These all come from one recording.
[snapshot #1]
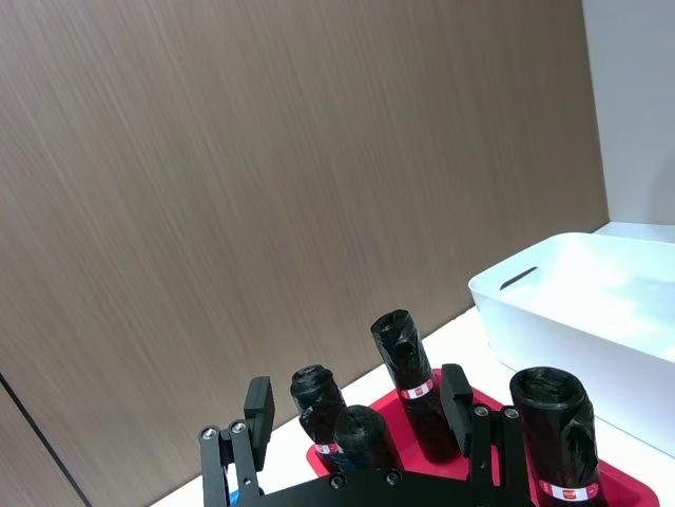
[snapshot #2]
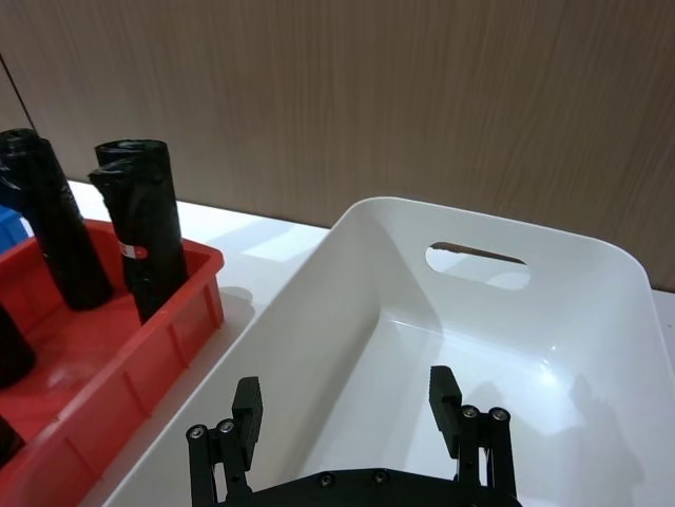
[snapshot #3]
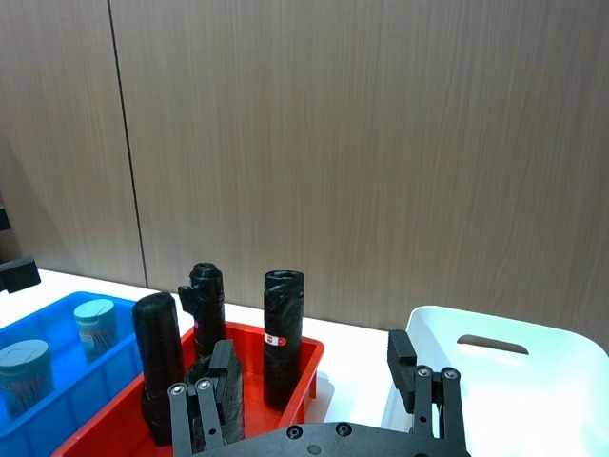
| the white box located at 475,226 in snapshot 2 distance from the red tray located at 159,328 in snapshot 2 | 235mm. |
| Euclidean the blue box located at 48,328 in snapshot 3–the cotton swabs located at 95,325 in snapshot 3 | 96mm. |
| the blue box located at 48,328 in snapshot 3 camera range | 525mm. |
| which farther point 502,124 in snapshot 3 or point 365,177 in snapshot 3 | Point 365,177 in snapshot 3. |
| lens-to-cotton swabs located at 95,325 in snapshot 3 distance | 490mm. |
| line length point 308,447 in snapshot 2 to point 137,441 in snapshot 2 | 118mm. |
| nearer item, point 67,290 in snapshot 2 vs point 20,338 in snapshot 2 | Point 20,338 in snapshot 2. |
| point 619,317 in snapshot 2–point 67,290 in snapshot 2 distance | 435mm. |
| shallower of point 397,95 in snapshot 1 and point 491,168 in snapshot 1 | Point 397,95 in snapshot 1. |
